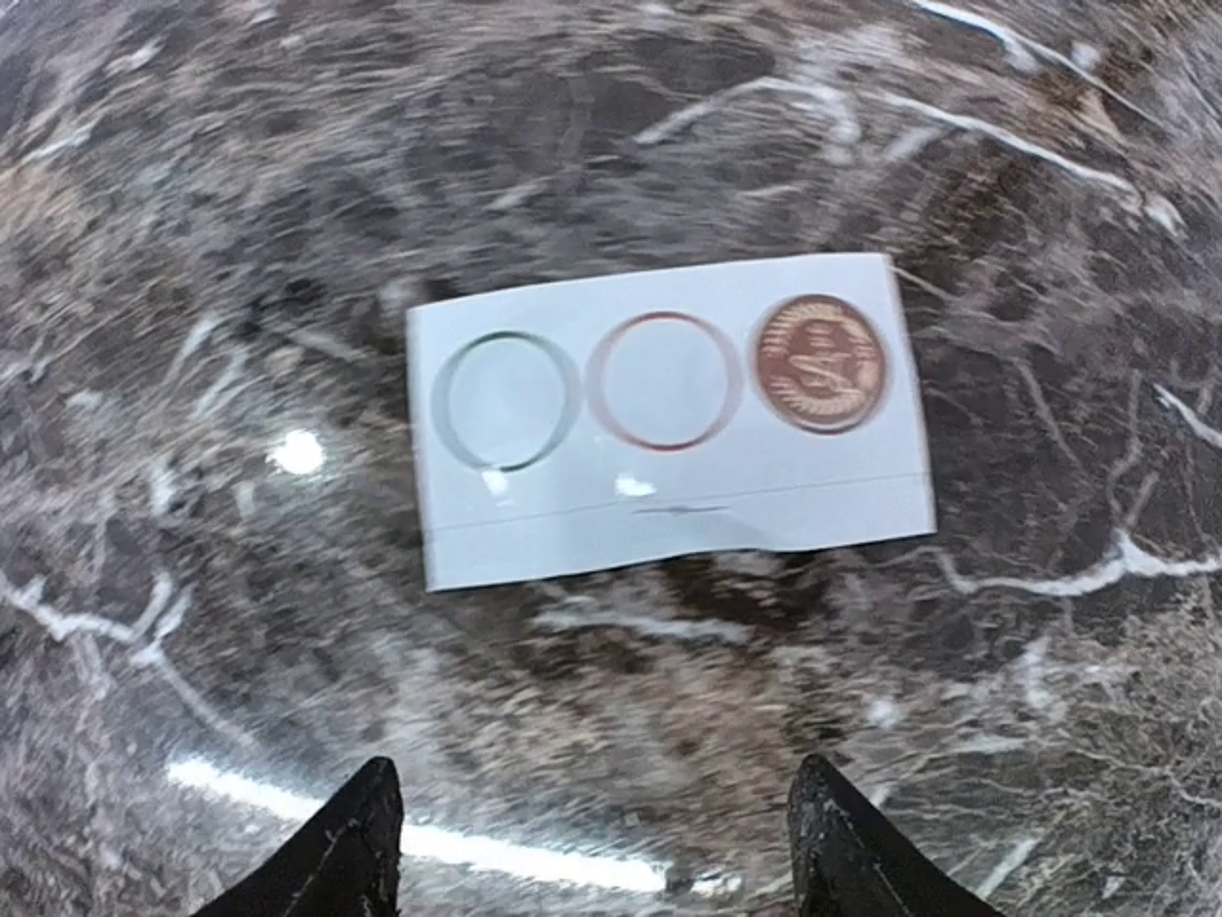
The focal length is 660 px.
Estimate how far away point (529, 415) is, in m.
0.146
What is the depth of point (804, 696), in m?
0.138
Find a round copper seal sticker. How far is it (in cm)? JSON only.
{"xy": [821, 362], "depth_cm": 14.1}
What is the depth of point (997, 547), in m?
0.135
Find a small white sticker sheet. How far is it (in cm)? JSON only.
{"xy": [625, 419], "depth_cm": 14.4}
